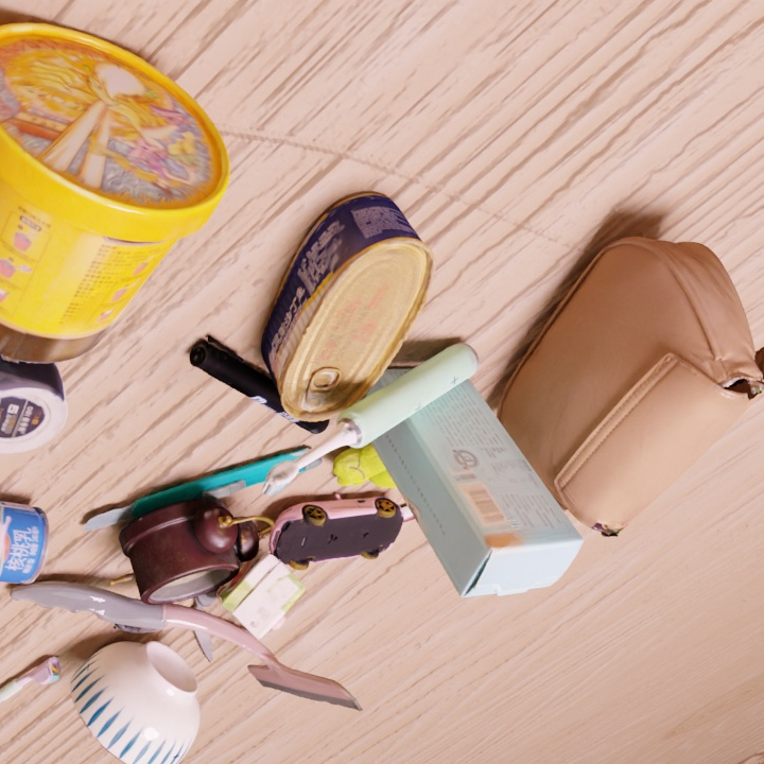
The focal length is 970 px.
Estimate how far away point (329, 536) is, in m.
0.779
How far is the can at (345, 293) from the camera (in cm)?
60.1
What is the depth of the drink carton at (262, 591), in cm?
75.3
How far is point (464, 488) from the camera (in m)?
0.640
